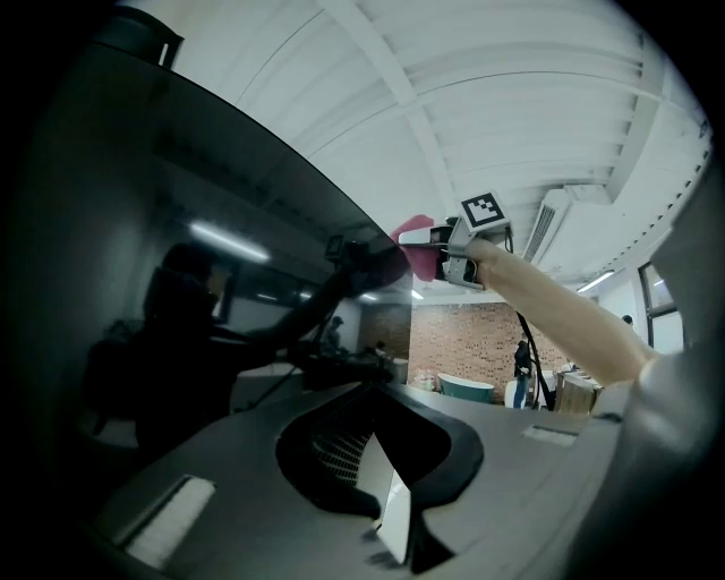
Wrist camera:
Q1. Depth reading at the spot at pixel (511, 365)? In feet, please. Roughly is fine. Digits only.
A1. 9

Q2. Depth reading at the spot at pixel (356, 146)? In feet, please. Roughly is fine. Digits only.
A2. 4

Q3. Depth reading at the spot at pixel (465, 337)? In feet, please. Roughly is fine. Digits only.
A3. 11

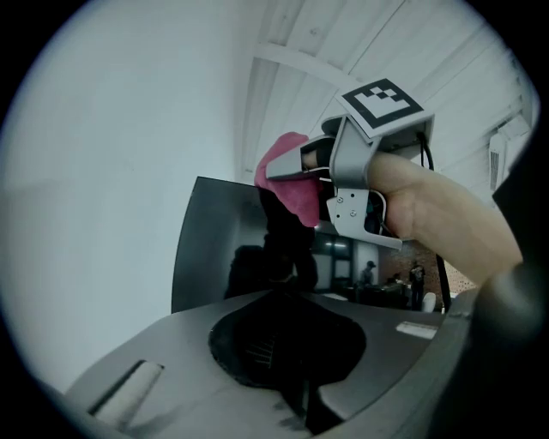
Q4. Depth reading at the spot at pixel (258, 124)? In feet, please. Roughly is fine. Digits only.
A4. 4

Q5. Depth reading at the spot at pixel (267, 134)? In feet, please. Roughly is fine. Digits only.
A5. 4

